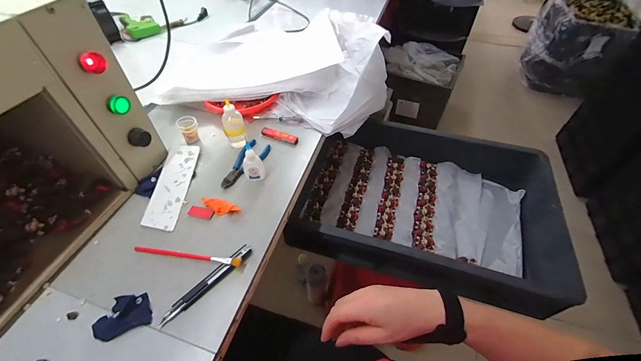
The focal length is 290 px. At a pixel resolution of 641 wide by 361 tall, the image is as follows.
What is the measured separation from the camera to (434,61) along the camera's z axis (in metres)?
1.683

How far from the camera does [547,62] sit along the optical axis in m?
2.073

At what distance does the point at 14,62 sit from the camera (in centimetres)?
31.0

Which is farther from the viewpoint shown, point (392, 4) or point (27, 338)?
point (392, 4)

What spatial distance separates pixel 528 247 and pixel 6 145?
41.18 inches

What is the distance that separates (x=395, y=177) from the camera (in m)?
0.817

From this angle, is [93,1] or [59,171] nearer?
[59,171]

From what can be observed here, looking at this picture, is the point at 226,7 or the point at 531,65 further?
the point at 531,65

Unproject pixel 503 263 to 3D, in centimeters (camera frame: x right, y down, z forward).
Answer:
(42.2, 19.1, 66.4)

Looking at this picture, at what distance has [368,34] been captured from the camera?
73.4cm

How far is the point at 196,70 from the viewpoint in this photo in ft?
2.442

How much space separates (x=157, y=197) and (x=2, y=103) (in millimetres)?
221

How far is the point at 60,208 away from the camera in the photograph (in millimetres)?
434

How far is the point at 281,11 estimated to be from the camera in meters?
1.002

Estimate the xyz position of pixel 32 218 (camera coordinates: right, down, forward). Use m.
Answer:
(-0.427, 0.057, 0.427)

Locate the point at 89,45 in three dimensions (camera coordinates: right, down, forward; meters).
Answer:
(-0.301, -0.176, 0.375)

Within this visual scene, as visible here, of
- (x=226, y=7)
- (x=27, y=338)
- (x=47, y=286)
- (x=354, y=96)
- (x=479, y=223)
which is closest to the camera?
(x=27, y=338)

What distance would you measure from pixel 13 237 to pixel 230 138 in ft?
1.120

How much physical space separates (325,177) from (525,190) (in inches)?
20.88

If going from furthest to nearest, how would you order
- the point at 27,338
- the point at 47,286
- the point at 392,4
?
the point at 392,4 > the point at 47,286 > the point at 27,338

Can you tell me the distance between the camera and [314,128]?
2.020 ft

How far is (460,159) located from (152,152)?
78.7 cm

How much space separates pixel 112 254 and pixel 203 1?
3.261 feet
